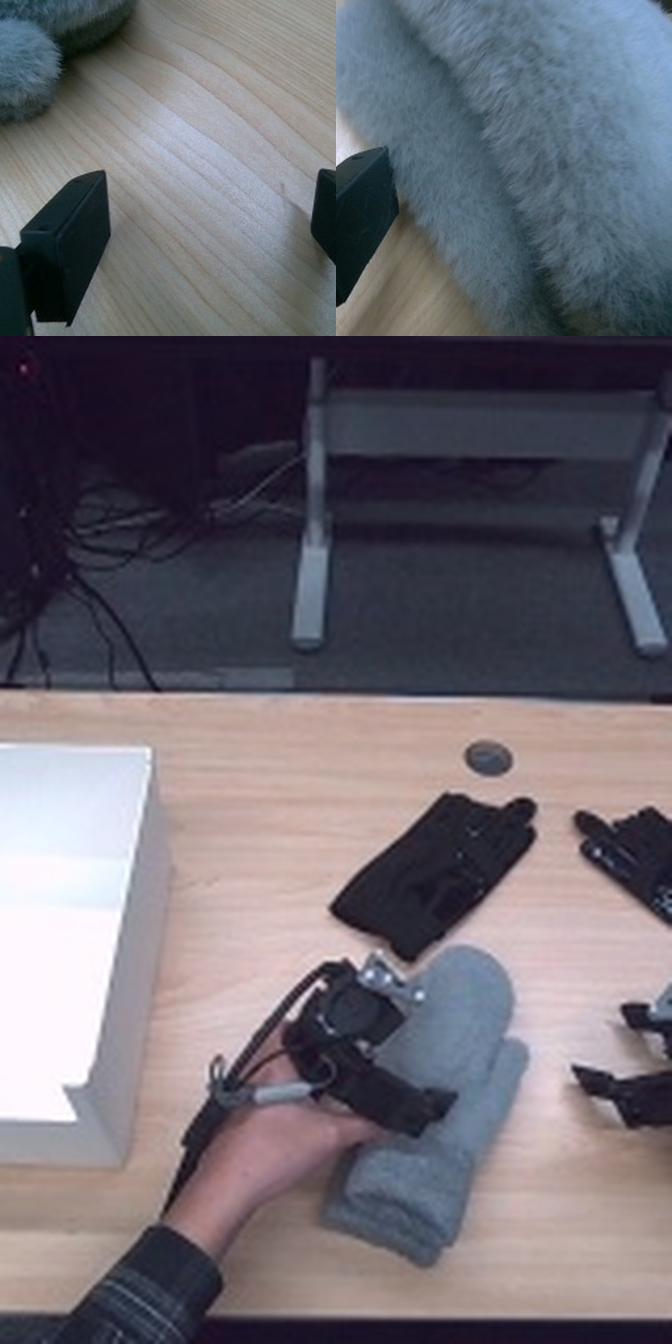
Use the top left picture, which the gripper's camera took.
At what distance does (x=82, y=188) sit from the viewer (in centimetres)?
8.0

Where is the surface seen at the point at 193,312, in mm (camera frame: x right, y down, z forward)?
(8, 45, 93)

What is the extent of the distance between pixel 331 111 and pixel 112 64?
0.328ft

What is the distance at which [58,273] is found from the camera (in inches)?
2.48

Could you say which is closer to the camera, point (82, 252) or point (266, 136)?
point (82, 252)

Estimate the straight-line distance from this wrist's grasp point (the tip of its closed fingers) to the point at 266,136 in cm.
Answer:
3.5

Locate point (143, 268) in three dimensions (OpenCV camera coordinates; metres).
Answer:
(-0.008, 0.033, 0.100)

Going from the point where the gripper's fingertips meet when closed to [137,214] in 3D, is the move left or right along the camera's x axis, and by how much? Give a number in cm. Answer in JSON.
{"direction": "left", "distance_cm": 2.5}

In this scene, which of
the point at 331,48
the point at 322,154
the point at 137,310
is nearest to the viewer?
the point at 137,310

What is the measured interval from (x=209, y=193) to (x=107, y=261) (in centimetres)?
4.2

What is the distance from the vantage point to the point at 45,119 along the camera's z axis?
0.425 feet

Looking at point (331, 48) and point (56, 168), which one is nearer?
point (56, 168)

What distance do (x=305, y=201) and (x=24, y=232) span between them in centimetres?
9.2

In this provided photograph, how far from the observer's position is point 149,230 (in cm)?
10.6

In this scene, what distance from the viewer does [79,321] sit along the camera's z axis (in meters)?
0.094

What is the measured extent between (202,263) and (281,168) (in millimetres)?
48

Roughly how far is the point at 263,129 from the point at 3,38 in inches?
4.10

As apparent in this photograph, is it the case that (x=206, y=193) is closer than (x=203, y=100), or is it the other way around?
(x=206, y=193)

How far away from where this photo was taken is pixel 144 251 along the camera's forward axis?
10.2 centimetres

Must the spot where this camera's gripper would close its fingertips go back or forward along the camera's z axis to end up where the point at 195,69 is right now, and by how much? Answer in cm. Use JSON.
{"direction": "forward", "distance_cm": 2.8}

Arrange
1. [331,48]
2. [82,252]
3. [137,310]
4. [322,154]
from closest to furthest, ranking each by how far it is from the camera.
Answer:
[82,252] < [137,310] < [322,154] < [331,48]

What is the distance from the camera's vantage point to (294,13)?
15.7cm

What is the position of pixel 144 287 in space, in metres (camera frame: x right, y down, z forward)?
(-0.007, 0.038, 0.097)

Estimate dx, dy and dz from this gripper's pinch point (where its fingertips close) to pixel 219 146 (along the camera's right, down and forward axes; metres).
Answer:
(0.006, -0.017, 0.009)

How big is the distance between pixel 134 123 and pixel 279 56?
0.253ft

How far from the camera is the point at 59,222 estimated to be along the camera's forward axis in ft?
0.213

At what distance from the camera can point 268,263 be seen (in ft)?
0.324
